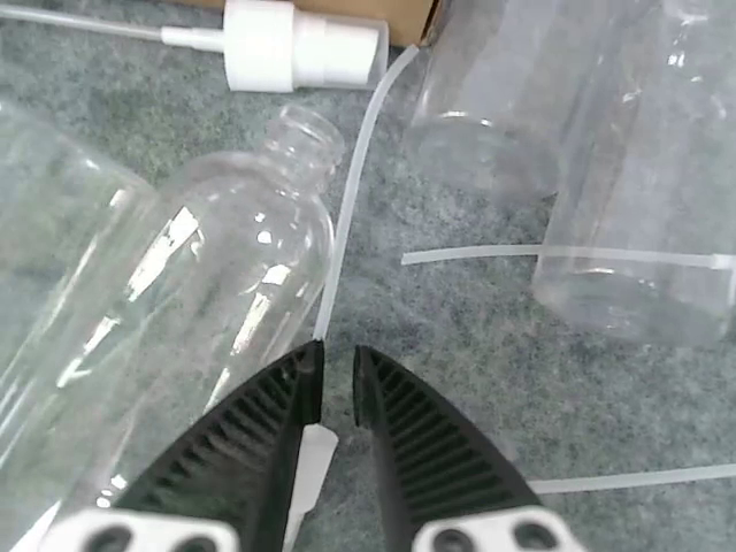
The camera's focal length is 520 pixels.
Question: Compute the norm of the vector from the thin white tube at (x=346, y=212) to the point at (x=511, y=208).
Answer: 1.8 in

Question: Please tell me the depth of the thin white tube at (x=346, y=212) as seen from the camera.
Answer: 5.7 in

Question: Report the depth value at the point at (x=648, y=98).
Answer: 6.1 in

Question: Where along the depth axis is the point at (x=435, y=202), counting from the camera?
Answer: 5.8 in

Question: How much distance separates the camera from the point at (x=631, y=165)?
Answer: 6.0 in

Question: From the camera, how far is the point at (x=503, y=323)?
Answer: 5.6 in

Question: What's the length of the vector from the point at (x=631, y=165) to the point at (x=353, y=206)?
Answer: 3.2 in

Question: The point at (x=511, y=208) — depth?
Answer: 5.8 in

